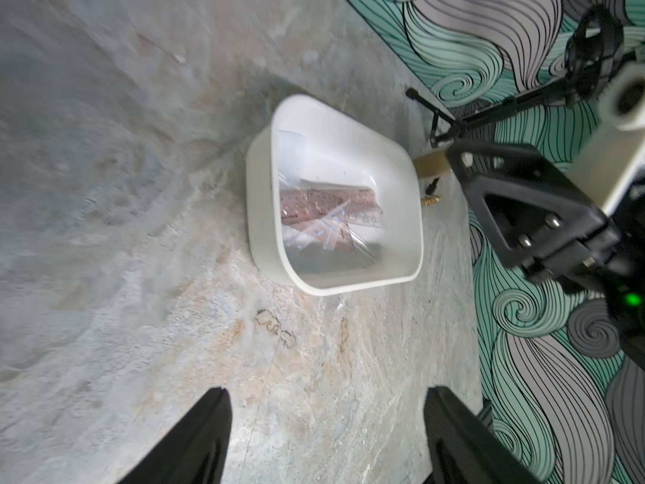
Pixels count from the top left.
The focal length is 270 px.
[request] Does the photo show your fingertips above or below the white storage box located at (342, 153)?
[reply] below
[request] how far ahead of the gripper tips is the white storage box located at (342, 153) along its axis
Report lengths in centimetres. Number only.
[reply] 28.3
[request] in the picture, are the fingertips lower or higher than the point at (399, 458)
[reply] higher
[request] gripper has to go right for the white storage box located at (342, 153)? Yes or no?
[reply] yes
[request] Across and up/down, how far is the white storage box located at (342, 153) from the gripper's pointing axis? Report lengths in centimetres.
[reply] right by 1.8, up by 3.3
